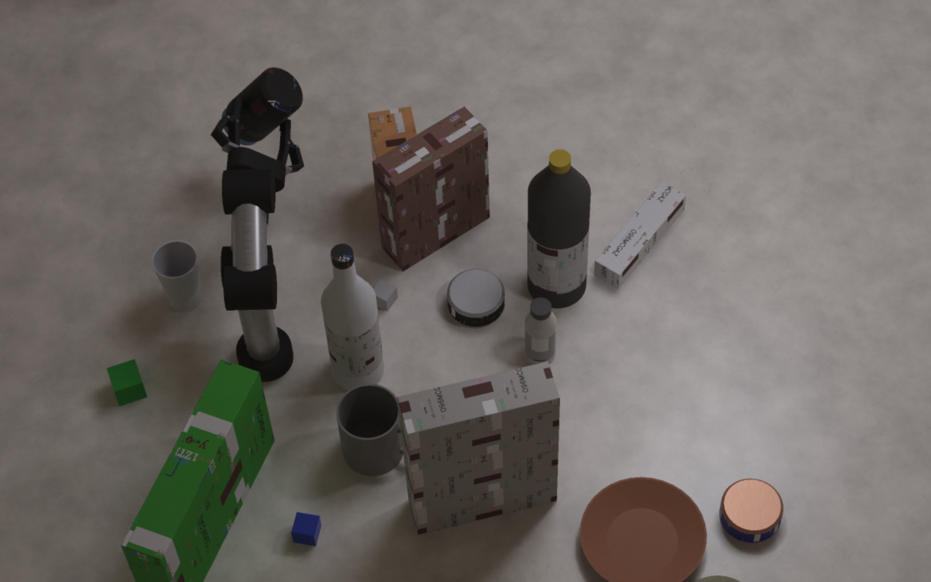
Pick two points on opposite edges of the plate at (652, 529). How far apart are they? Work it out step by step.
Actual size ≈ 17.1 cm
Edges: (580, 529), (705, 529)
Size in pixels = 705 − 580 = 125 px
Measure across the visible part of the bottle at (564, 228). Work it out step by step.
Actual size ≈ 8.6 cm
Edges: (527, 228), (588, 228)
Size in pixels = 588 − 527 = 61 px
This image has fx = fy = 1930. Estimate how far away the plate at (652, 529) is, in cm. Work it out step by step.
Depth = focal length × actual size / size in pixels = 1930 × 17.1 / 125 = 264.0 cm
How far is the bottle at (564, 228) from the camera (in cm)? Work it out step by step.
Depth = focal length × actual size / size in pixels = 1930 × 8.6 / 61 = 272.1 cm
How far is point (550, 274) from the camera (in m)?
2.79
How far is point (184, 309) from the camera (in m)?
2.87
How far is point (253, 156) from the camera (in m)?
2.77
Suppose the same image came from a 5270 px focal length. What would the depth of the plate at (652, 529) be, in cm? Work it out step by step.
Depth = focal length × actual size / size in pixels = 5270 × 17.1 / 125 = 720.9 cm
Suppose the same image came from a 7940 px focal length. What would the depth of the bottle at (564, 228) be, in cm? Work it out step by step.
Depth = focal length × actual size / size in pixels = 7940 × 8.6 / 61 = 1119.4 cm
